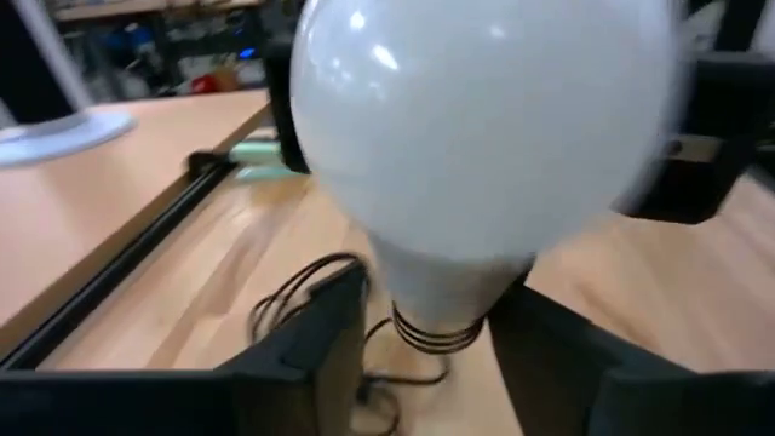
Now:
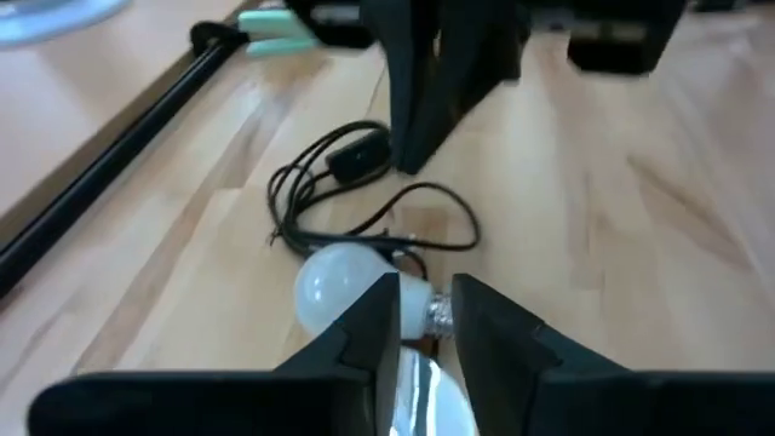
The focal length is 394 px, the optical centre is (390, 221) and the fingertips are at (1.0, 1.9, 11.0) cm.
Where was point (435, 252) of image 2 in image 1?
[405, 388]
